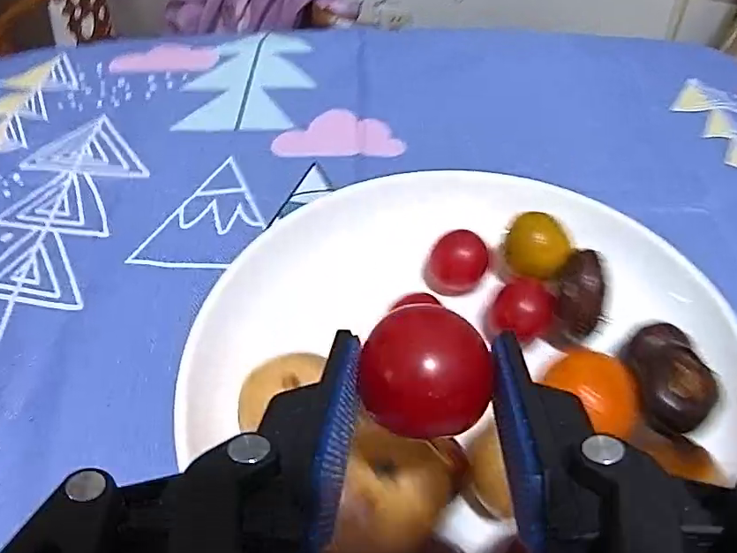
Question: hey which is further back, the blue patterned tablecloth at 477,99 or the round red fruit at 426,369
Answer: My answer is the blue patterned tablecloth.

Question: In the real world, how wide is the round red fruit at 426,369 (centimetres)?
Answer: My estimate is 2.8 cm.

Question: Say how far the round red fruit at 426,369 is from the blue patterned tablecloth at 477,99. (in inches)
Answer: I get 13.0 in.

